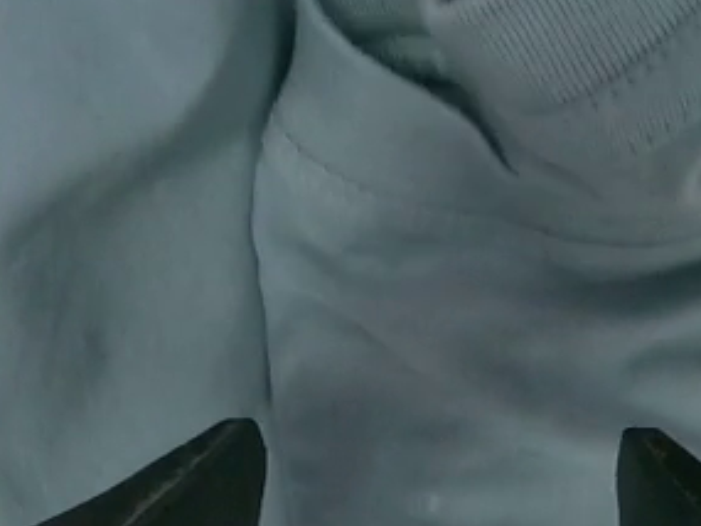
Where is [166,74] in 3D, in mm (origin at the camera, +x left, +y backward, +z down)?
(29, -160, -30)

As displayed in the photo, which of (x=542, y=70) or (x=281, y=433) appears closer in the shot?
(x=542, y=70)

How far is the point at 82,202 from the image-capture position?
0.162m

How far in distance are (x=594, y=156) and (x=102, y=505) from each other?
0.091m

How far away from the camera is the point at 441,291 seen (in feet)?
0.568

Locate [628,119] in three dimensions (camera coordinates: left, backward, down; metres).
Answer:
(-0.043, -0.146, -0.022)

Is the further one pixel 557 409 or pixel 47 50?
pixel 557 409

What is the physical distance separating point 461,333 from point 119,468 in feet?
0.210

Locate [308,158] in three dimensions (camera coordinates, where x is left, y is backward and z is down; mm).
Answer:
(7, -170, -18)

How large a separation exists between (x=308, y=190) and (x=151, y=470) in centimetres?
6.4

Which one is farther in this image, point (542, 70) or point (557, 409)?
point (557, 409)

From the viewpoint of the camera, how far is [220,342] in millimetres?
175

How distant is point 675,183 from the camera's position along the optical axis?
156 mm

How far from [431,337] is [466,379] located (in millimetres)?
10

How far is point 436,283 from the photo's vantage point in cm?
17.3

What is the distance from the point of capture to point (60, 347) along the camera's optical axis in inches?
6.46

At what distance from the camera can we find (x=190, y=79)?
161 mm

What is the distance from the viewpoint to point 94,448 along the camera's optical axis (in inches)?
6.58

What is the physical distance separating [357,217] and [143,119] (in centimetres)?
3.8

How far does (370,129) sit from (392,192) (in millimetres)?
12

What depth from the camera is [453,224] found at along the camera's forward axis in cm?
17.1
